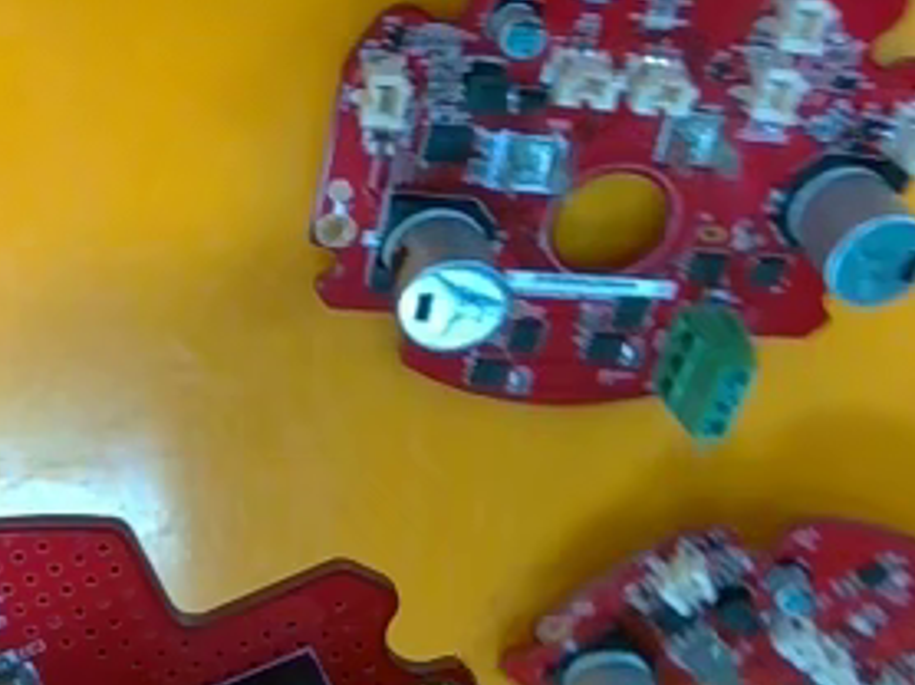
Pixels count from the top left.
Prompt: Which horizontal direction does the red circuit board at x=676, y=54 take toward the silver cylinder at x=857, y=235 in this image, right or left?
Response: Right.

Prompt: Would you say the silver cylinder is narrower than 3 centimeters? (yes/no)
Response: Yes.

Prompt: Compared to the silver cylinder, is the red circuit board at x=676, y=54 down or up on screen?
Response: Up.

